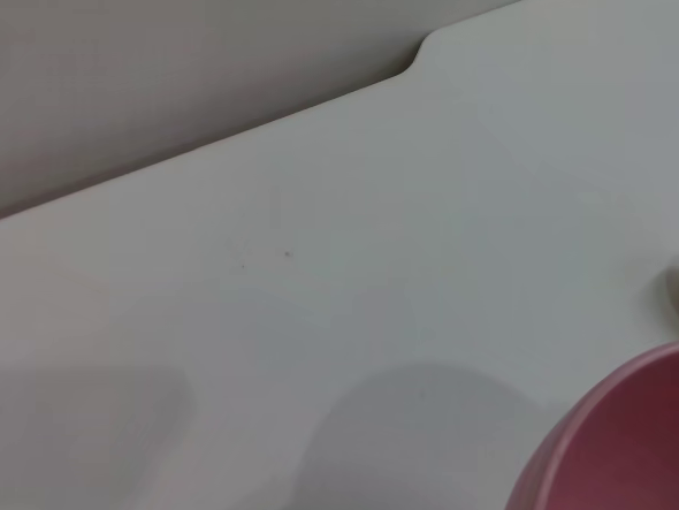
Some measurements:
1. Checking: how far is the spot at (x=580, y=174) from my camera right now? A rough figure will do.
43cm
2. If you measured straight from the spot at (x=33, y=238) to the spot at (x=137, y=220) with a ruler, what would you get? A rough figure will do.
5cm
3. Compare the depth of the spot at (x=12, y=493) and the spot at (x=146, y=357); which is closer to the camera?
the spot at (x=12, y=493)
4. distance from camera to the spot at (x=137, y=220)? A rough figure will do.
33cm
